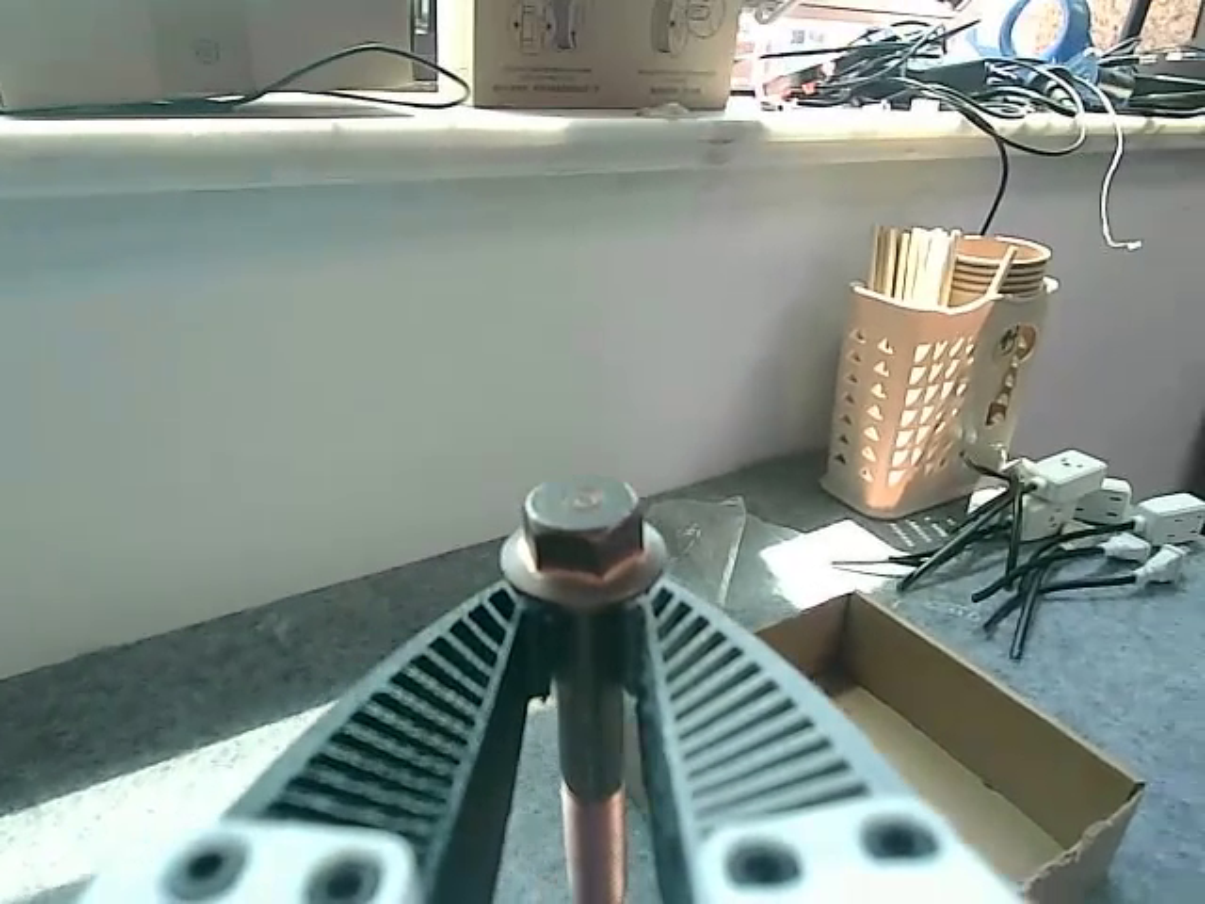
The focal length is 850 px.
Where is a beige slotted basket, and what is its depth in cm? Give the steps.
Pixel: (931, 377)
Endpoints: (914, 513), (963, 235)
Span in the image = sqrt((963 - 914)^2 + (513 - 235)^2) = 282 px
Real span ≈ 20.2 cm
Depth = focal length * real span / span in the image = 850 * 20.2 / 282 = 60.9 cm
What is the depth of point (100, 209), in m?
0.385
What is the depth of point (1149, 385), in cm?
95.9
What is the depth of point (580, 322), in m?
0.545
